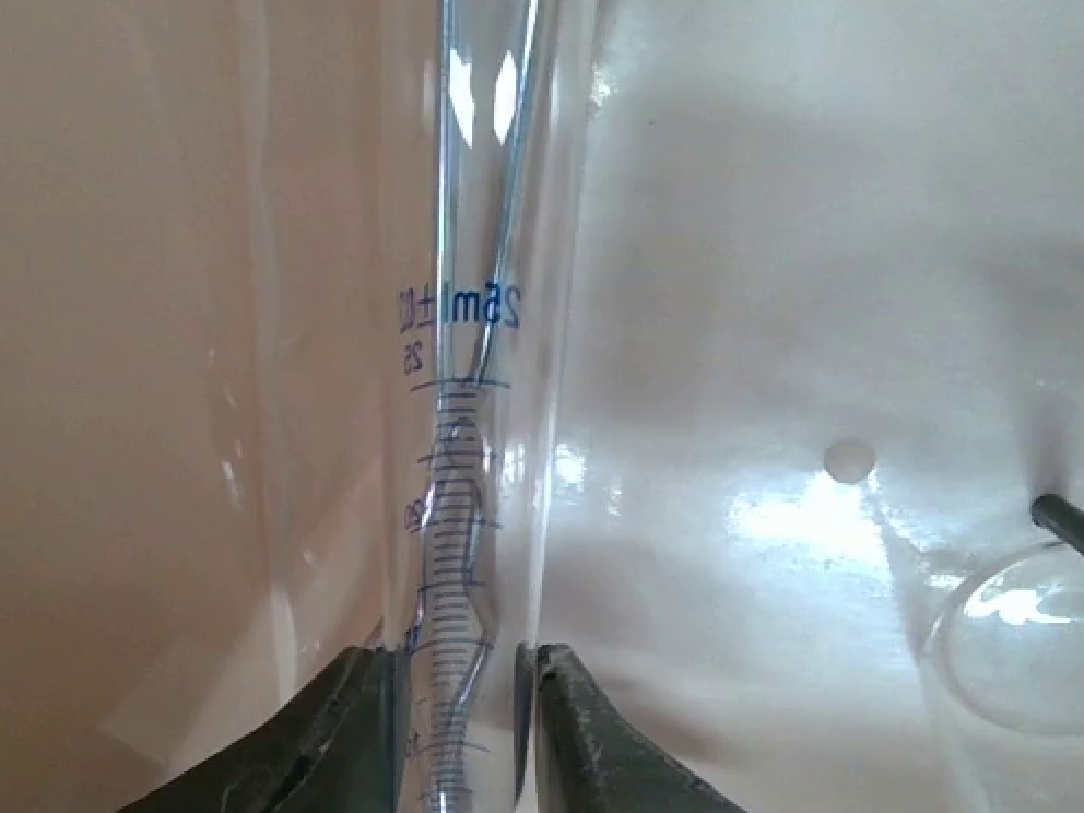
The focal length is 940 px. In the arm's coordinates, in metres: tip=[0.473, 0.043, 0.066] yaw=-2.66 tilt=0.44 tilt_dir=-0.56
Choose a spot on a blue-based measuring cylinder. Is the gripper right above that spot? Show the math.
Blue-based measuring cylinder: pixel (488, 31)
Where the gripper would land: (463, 663)
Offset right in the picture ≈ -0.003 m
Offset up in the picture ≈ 0.090 m
Picture right, in the arm's axes = (cos(yaw), sin(yaw)) = (cos(-2.66), sin(-2.66)) = (-0.886, -0.463)
Picture up, in the arm's axes = (-sin(yaw), cos(yaw)) = (0.463, -0.886)
Move = offset right × picture right + offset up × picture up = -0.003 × (-0.886, -0.463) + 0.090 × (0.463, -0.886) = (0.044, -0.078) m
Target = tip + move = (0.473, 0.043) + (0.044, -0.078) = (0.517, -0.035) m
Length of the move = √(0.044² + (-0.078)²) = 0.090 m
Lined up (within 0.02 m)? 0.090 ≥ 0.02, so no
